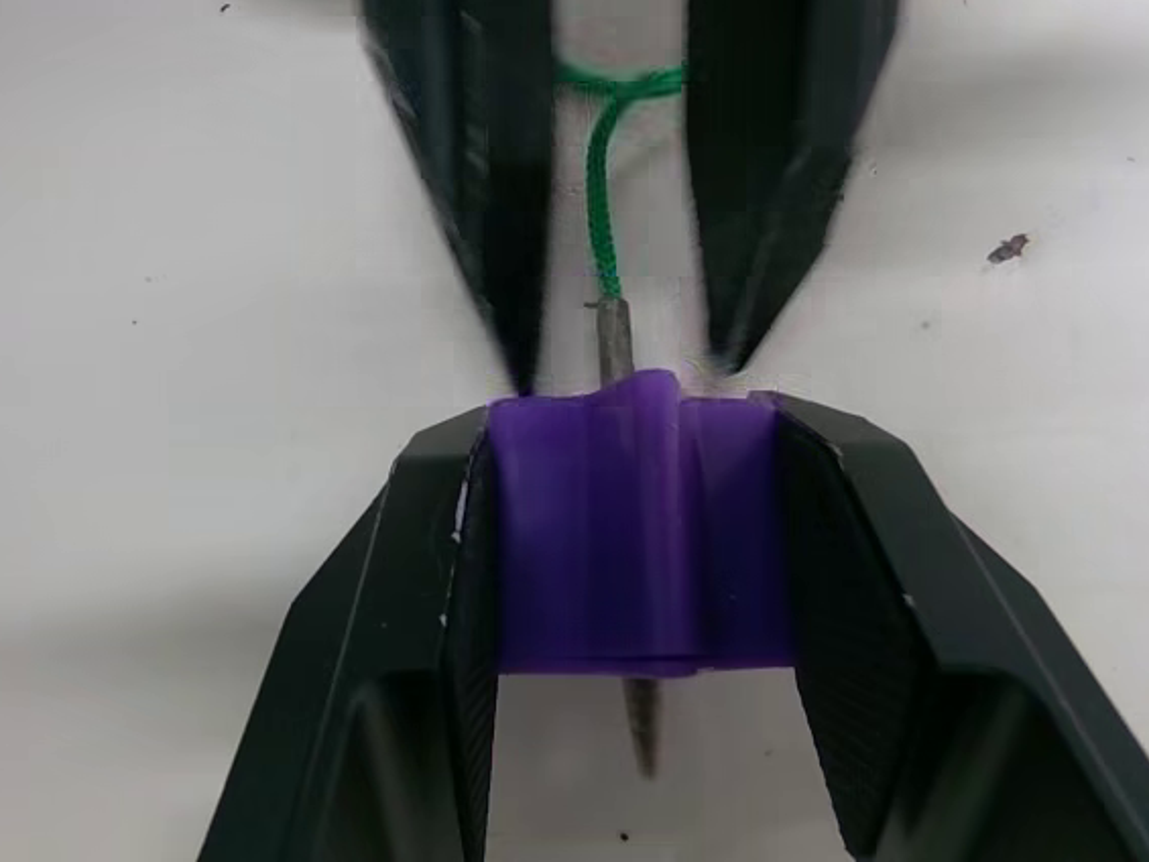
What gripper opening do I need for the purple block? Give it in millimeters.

About 29mm.

